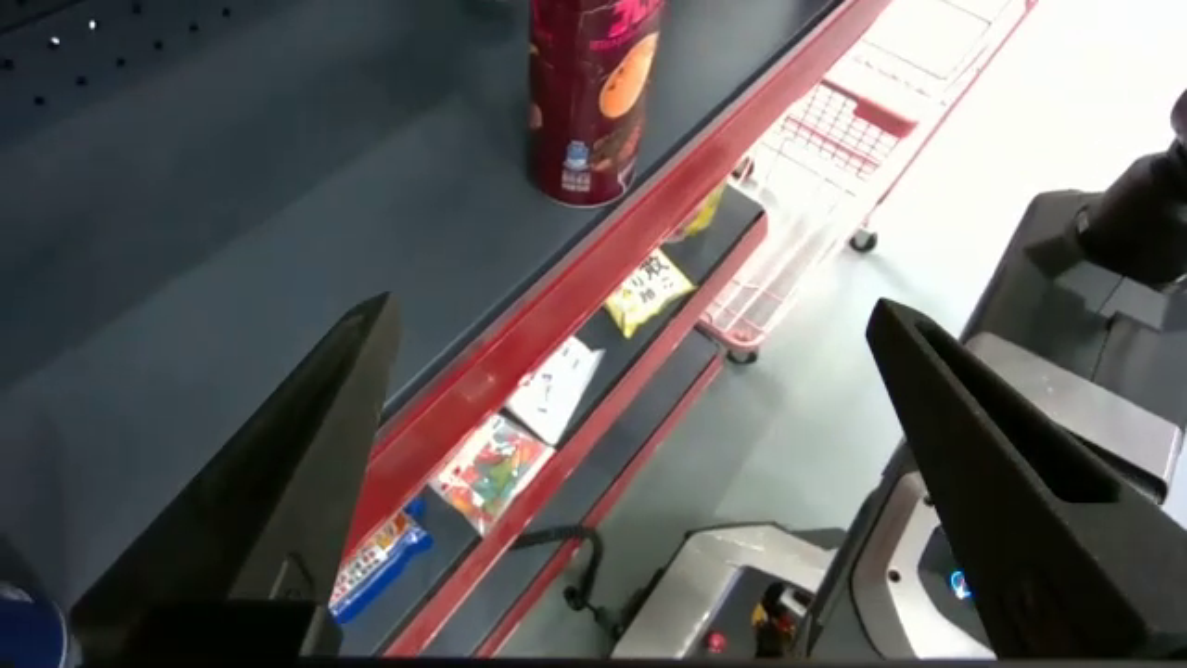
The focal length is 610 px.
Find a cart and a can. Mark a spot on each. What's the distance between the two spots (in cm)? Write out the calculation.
Cart: pixel (883, 127), depth ≈ 78.1 cm
Can: pixel (596, 36), depth ≈ 28.5 cm
Offset across the image ≈ 39.5 cm
Depth offset = 78.1 − 28.5 = 49.6 cm
Straight-line distance = √(offset across the image² + depth offset²) = √(39.5² + 49.6²) = 63.4 cm
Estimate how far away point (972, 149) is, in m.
1.90
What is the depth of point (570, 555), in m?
1.11
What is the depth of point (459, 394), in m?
0.32
